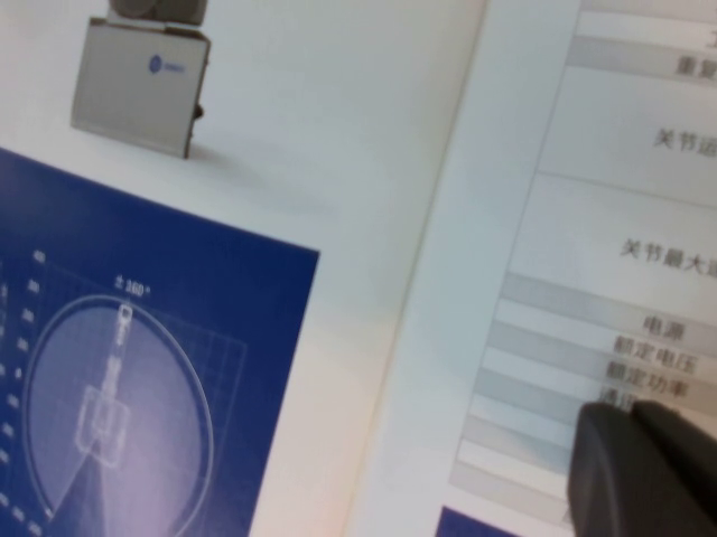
**Where along the depth axis is the surface at <296, 254>, counting from the camera in meters?**
0.140

**Where along the depth axis is the surface at <387, 141>, counting from the camera in meters?**
0.132

**Where along the depth axis is the surface at <376, 102>, counting from the camera in meters?**
0.133

**Where along the depth axis is the surface at <319, 246>, counting from the camera in meters?**
0.138

**Where along the depth axis is the surface at <411, 40>, counting from the camera in meters?**
0.129

